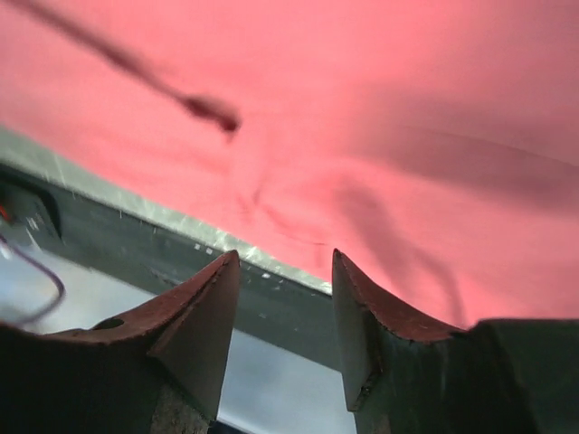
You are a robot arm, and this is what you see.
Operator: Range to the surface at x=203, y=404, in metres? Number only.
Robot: 0.093
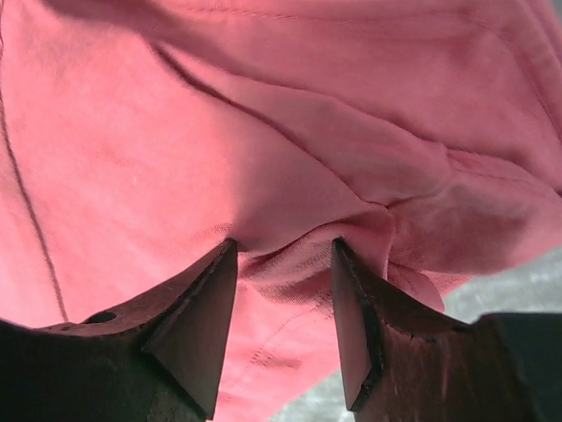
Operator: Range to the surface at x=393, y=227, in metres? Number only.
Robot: 0.138
